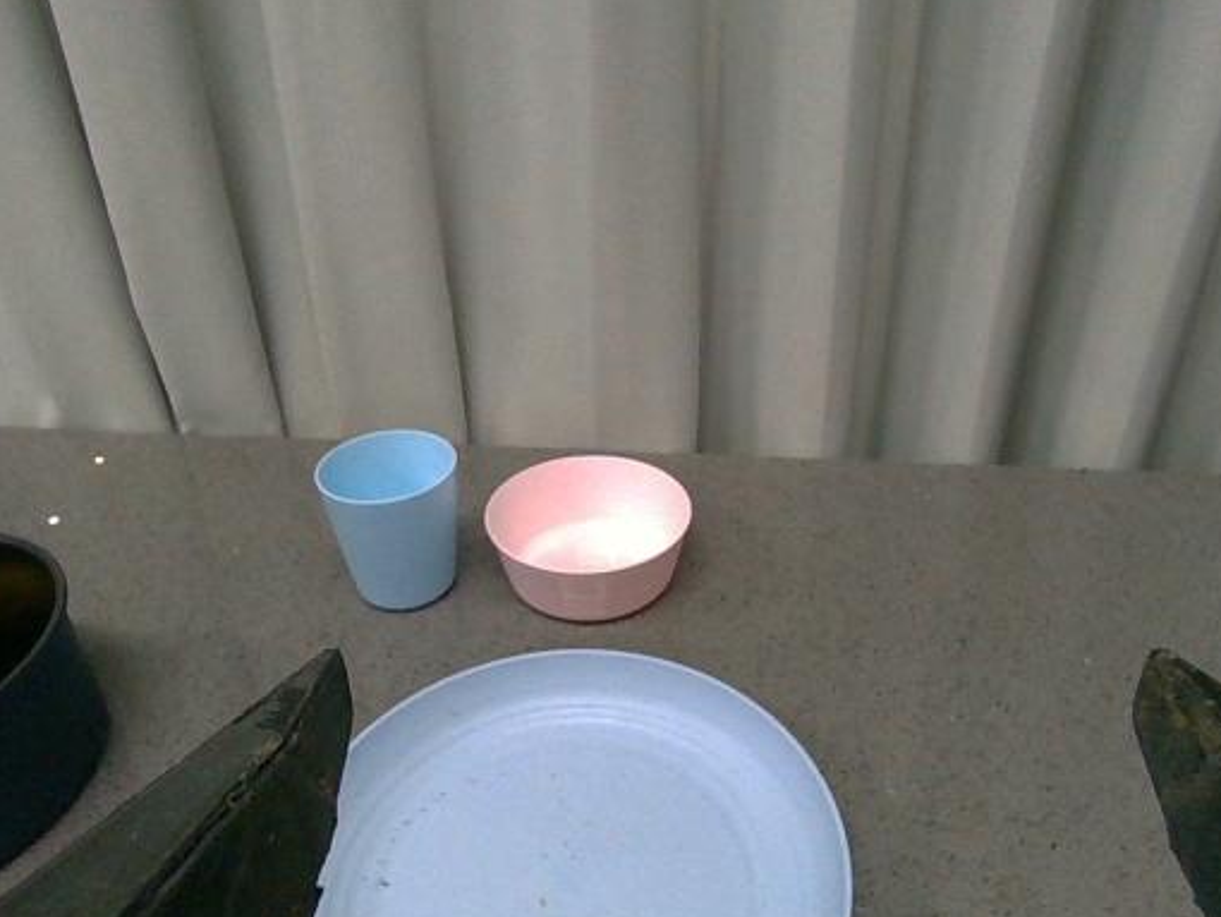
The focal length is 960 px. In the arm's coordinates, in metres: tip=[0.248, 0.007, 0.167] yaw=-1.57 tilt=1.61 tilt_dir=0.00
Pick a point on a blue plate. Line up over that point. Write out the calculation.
Blue plate: at (573, 832)
Where the gripper would land: below the picture
Gap right in the picture ≈ -0.047 m
Gap up in the picture ≈ 0.210 m
Picture right, in the arm's axes = (cos(yaw), sin(yaw)) = (cos(-1.57), sin(-1.57)) = (0.001, -1.000)
Picture up, in the arm's axes = (-sin(yaw), cos(yaw)) = (1.000, 0.001)
Move = gap right × picture right + gap up × picture up = -0.047 × (0.001, -1.000) + 0.210 × (1.000, 0.001) = (0.210, 0.047) m
Goal = tip + move = (0.248, 0.007) + (0.210, 0.047) = (0.458, 0.054) m
Distance to move = √(0.210² + 0.047²) = 0.215 m
Already lined up (within 0.02 m)? 0.215 ≥ 0.02, so no
